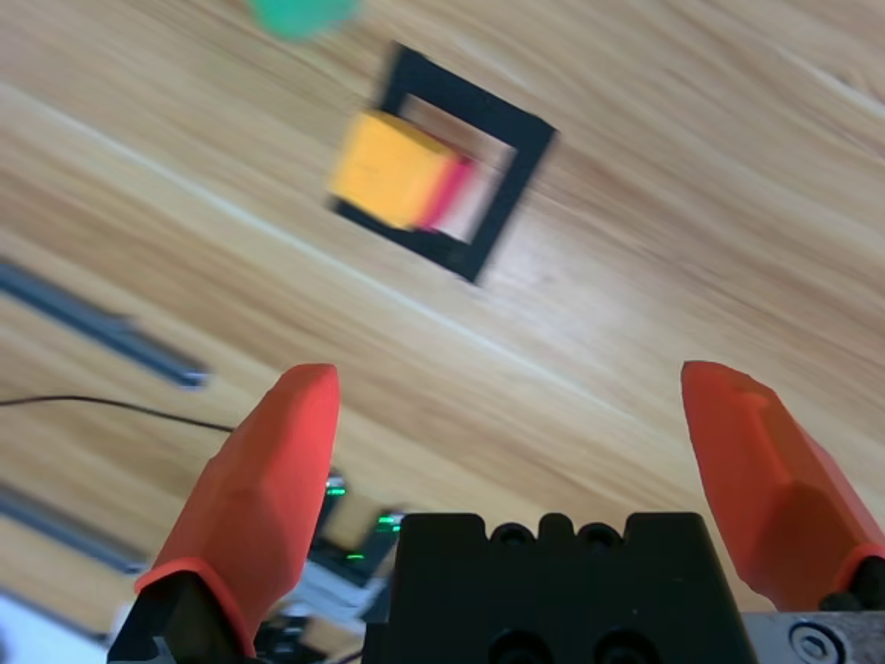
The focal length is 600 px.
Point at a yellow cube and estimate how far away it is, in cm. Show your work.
Pixel: (391, 170)
Endpoints: (344, 143), (434, 193)
Span in the image = √((434 - 344)² + (193 - 143)²) = 103 px
Physical span ≈ 4.6 cm
Depth = focal length · physical span / span in the image = 600 · 4.6 / 103 = 26.8 cm
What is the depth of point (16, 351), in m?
0.429
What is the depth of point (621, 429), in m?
0.388
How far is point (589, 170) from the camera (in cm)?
33.4
